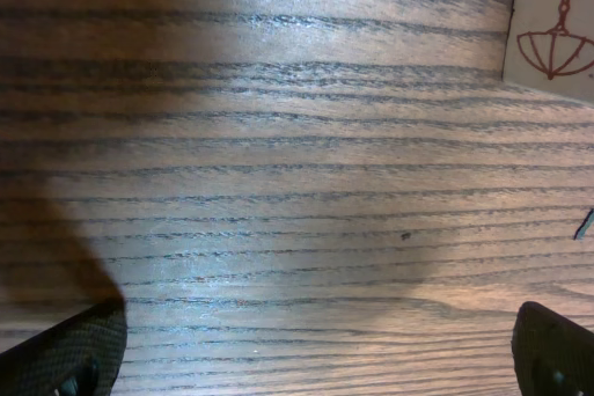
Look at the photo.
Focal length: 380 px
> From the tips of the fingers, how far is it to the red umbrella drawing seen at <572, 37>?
8.7 centimeters
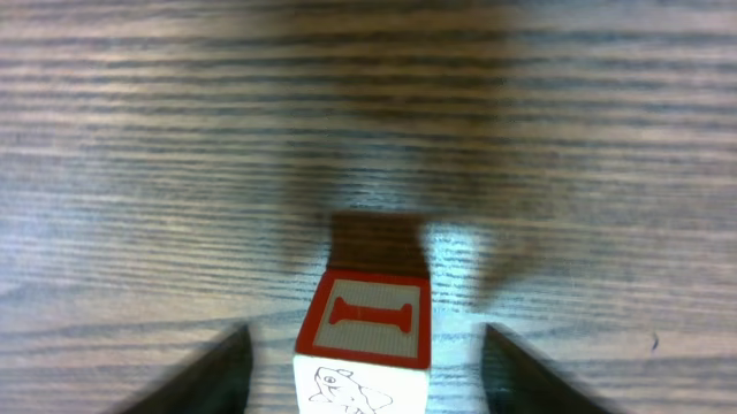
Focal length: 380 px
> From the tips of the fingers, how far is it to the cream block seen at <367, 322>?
1.0 centimeters
